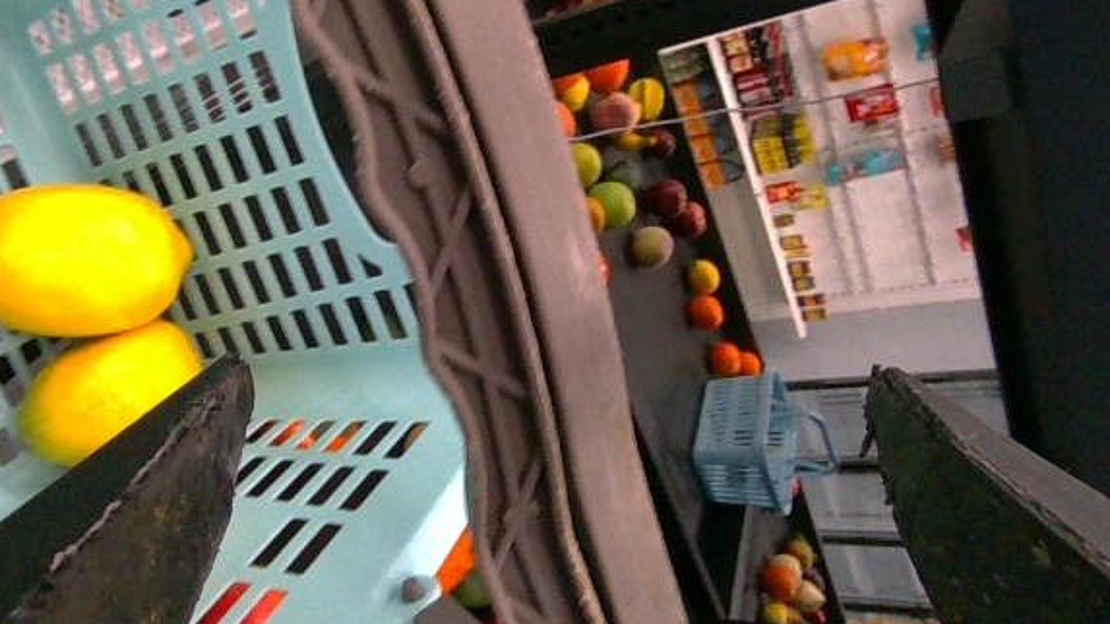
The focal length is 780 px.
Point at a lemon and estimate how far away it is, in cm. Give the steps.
Pixel: (57, 260)
Endpoints: (64, 185), (64, 336)
Span in the image = 336 - 185 = 151 px
True span ≈ 6.1 cm
Depth = focal length * true span / span in the image = 780 * 6.1 / 151 = 31.5 cm
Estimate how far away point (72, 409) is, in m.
0.303
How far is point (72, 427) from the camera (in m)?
0.302
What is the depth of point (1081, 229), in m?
0.344
